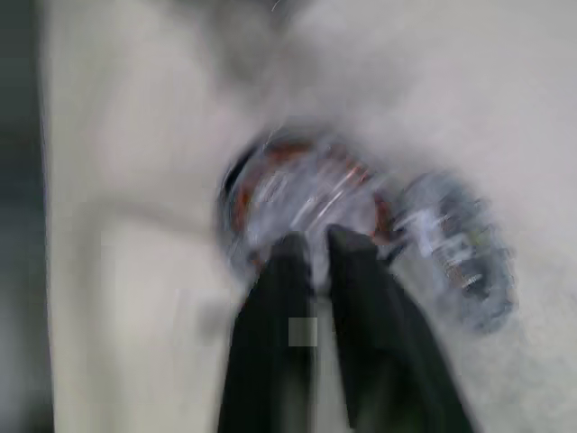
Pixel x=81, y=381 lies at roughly 136 mm from the camera.
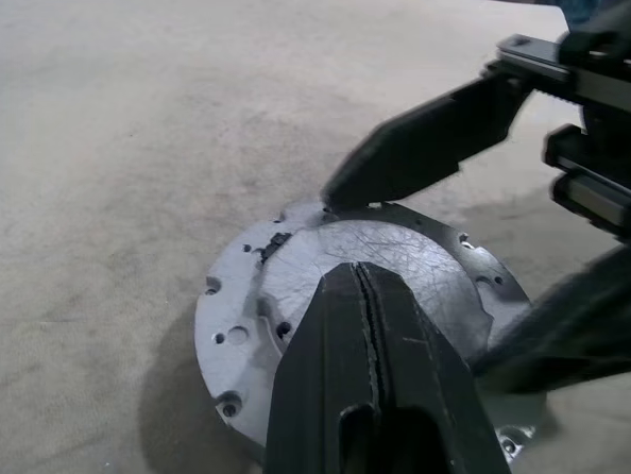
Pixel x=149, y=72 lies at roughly 253 mm from the camera.
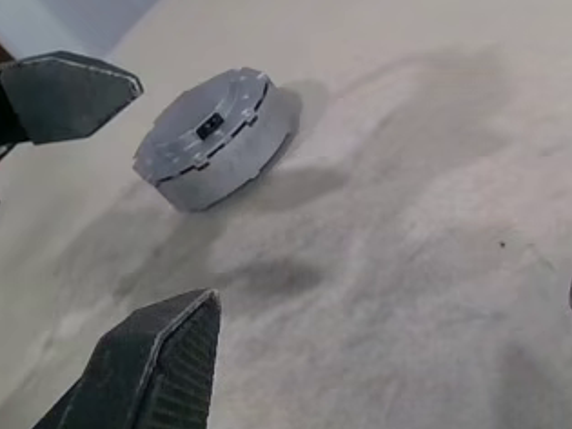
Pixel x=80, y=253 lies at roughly 440 mm from the camera.
